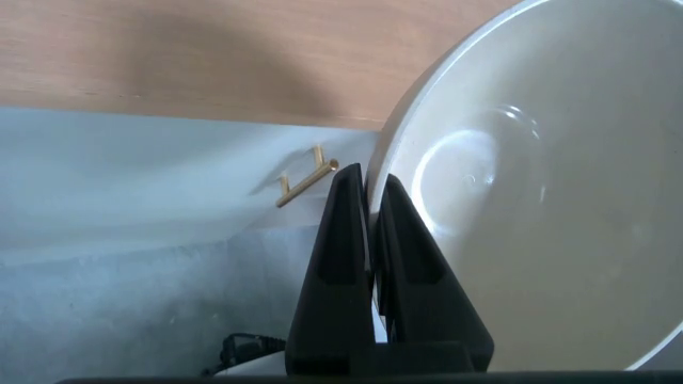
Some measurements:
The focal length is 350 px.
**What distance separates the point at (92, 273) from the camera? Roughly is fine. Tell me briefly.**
That's 74 cm.

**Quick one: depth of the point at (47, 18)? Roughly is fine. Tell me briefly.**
Estimated at 15 cm.

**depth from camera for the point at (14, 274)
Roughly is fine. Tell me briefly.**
I'd estimate 67 cm.

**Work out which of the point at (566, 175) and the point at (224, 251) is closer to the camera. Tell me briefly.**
I'd say the point at (566, 175).

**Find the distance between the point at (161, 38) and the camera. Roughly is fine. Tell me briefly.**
17 cm, roughly.

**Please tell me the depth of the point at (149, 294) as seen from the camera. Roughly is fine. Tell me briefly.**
Roughly 79 cm.

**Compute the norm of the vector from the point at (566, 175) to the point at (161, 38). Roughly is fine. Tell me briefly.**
23 cm or so.

